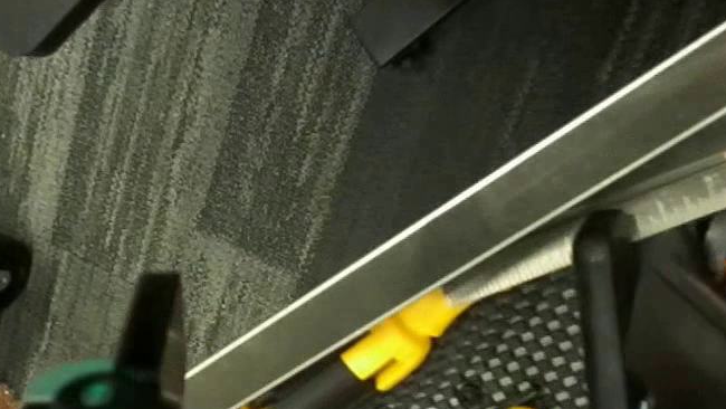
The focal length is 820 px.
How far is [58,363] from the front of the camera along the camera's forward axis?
132.3 centimetres

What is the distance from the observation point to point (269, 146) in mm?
1141

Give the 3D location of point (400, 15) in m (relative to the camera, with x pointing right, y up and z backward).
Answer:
(0.043, 0.228, -1.012)

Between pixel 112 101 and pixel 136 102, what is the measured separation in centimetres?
4.4

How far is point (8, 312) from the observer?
135.3 centimetres

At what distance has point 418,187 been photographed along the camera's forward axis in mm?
1079

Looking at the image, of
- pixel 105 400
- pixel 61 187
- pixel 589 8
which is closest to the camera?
pixel 105 400

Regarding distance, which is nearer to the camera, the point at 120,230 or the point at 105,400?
the point at 105,400

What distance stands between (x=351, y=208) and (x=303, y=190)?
7.4cm

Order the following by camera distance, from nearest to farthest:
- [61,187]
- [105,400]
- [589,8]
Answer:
[105,400] < [589,8] < [61,187]

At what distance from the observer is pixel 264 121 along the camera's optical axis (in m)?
1.139

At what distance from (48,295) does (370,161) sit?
0.612 meters

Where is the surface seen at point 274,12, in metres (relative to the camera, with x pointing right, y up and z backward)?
(-0.122, 0.257, -1.116)

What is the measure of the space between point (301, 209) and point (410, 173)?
0.542ft

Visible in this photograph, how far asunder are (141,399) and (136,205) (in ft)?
3.834

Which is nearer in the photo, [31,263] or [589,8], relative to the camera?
[589,8]

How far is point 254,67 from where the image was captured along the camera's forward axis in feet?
3.723

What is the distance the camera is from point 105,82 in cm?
122.5

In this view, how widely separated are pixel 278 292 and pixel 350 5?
0.407 meters

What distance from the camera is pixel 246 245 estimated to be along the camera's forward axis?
1.172 m

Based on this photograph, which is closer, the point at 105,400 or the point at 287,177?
the point at 105,400

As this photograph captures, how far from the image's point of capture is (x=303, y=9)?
110.2 centimetres

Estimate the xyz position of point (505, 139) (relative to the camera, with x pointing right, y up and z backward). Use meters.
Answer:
(0.174, 0.080, -1.036)
